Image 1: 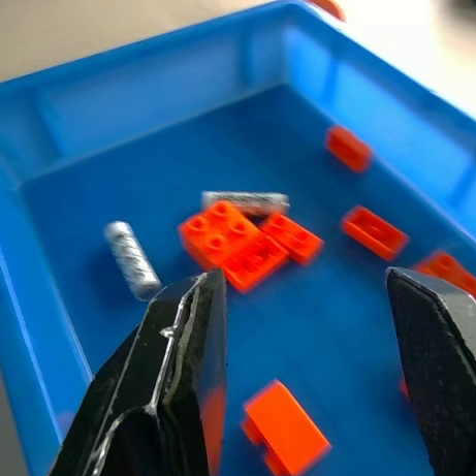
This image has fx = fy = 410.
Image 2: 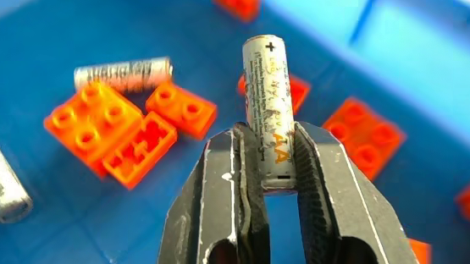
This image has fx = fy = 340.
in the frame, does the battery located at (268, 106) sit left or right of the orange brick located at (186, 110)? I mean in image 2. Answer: Right
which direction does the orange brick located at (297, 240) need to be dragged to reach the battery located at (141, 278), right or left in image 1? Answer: Left
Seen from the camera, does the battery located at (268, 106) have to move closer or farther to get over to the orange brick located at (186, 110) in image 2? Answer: Farther
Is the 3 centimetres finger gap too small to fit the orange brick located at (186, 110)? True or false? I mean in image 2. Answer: False
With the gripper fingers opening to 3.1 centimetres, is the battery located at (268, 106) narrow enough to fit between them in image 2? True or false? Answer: True
